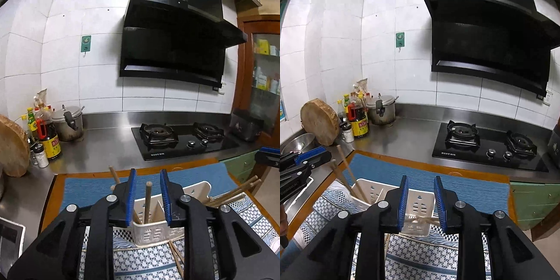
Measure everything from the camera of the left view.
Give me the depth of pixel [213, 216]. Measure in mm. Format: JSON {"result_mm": 64}
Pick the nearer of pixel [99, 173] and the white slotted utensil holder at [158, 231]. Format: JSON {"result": "white slotted utensil holder at [158, 231]"}
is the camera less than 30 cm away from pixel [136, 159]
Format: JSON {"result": false}
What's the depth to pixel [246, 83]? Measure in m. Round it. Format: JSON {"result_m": 0.96}
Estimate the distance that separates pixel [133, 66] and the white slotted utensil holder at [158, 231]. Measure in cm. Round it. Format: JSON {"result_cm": 92}
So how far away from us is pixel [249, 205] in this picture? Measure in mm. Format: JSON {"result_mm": 320}
